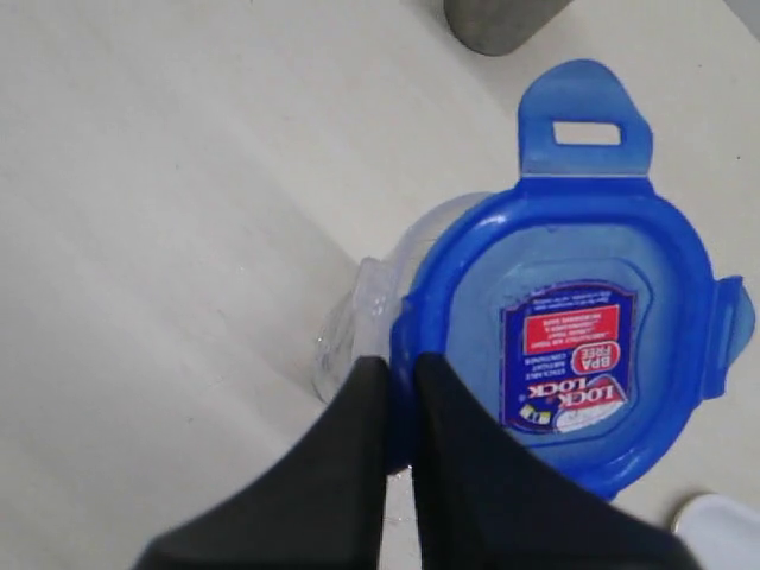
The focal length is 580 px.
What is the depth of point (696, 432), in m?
0.374
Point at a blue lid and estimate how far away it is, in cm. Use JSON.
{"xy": [571, 299], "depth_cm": 13.7}
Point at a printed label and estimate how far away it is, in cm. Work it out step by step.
Position in the image: (565, 361)
Edge pixels: (568, 284), (568, 431)
Size in pixels = 431 - 284 = 147 px
True size ~ 3.6 cm
Distance from the camera = focal length * true size / size in pixels = 580 * 3.6 / 147 = 14.2 cm
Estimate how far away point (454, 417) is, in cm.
8.8
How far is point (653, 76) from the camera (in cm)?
42.3
